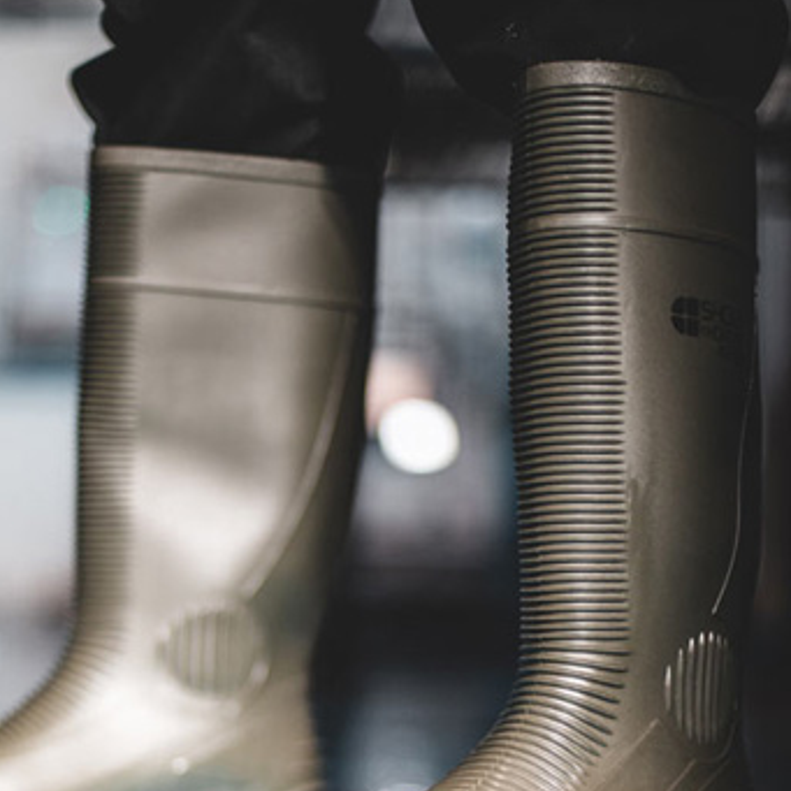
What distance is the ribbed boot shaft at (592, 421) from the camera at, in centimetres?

108 cm.

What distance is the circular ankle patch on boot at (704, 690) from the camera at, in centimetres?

111 cm.

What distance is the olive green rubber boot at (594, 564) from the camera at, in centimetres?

108 cm.

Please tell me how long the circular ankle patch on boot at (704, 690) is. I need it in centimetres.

5 cm.

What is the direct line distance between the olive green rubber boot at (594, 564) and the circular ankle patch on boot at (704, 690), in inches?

3 in.

